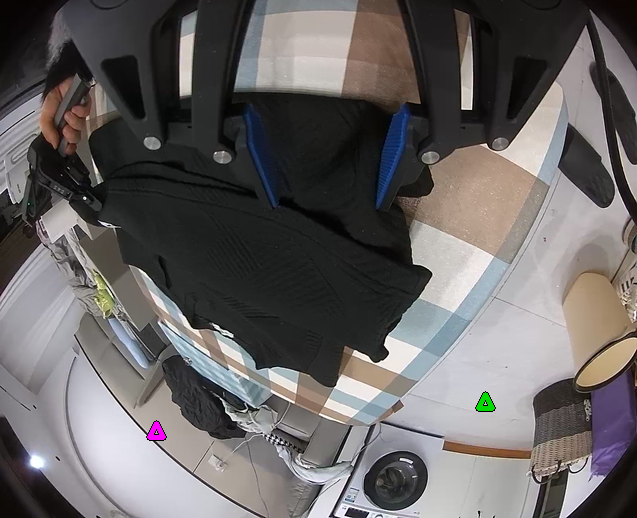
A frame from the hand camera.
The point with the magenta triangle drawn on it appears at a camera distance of 2.0 m.
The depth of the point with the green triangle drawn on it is 1.2 m.
